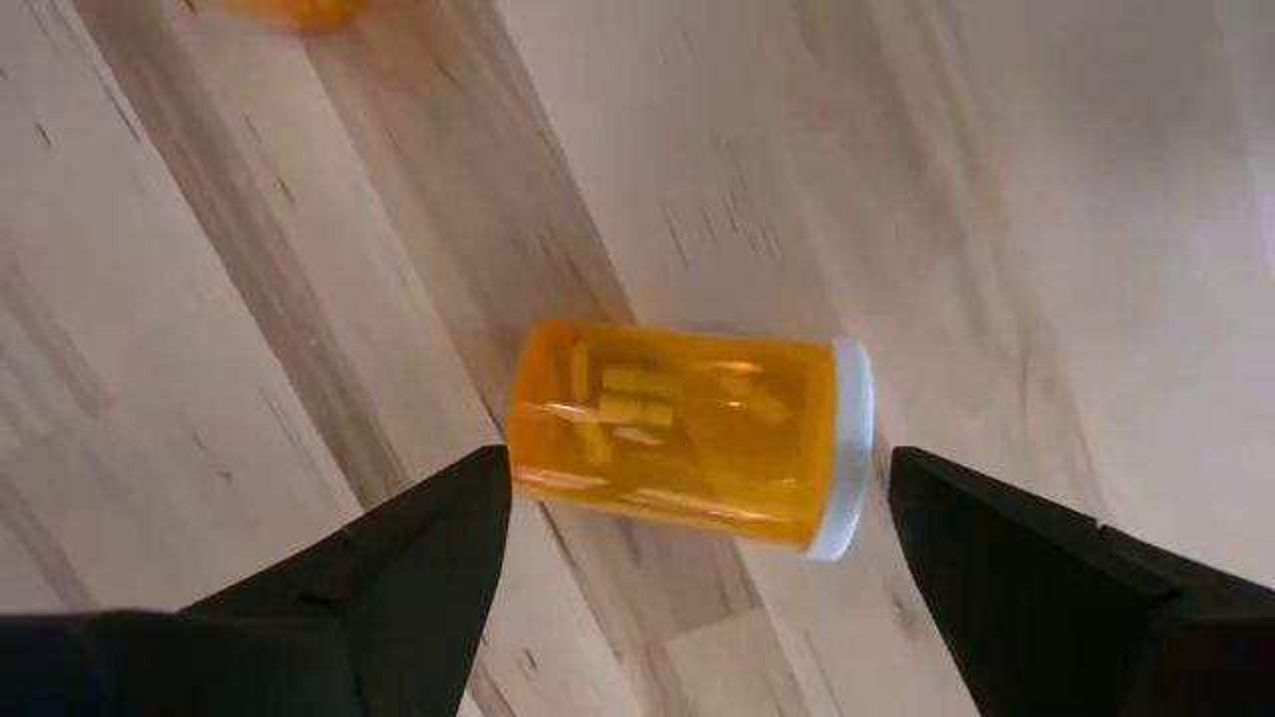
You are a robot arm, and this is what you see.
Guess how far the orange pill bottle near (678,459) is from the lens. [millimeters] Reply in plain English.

The orange pill bottle near (678,459) has a depth from the camera of 129 millimetres.

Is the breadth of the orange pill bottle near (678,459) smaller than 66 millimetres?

yes

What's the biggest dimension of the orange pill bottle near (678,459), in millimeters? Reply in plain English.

In the real world, the longest dimension of the orange pill bottle near (678,459) is about 74 millimetres.

